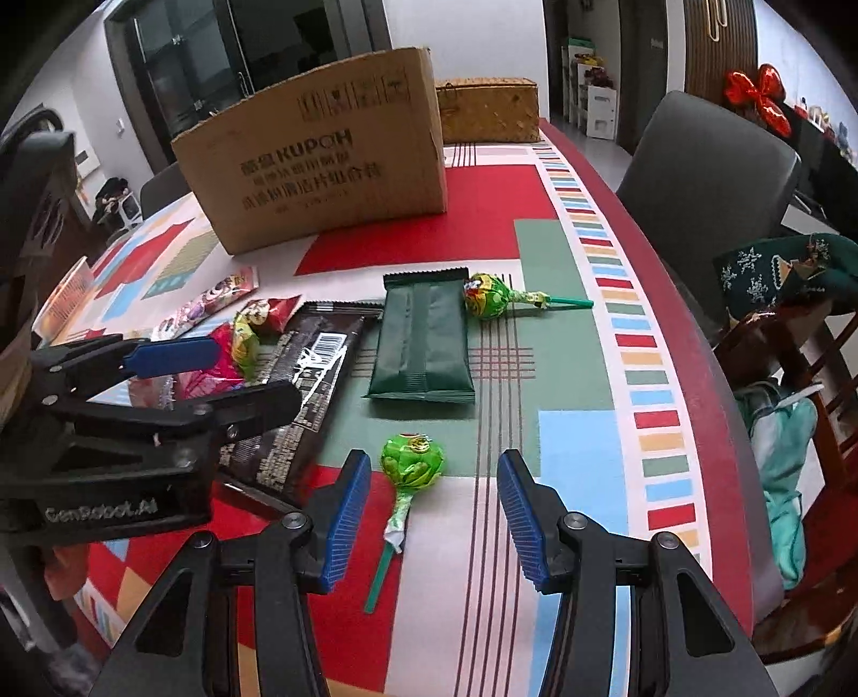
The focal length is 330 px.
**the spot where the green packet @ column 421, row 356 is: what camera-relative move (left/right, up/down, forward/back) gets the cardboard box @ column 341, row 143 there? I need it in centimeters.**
Right: 6.5 cm, down: 16.5 cm and back: 3.8 cm

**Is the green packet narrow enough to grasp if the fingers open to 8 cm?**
Yes

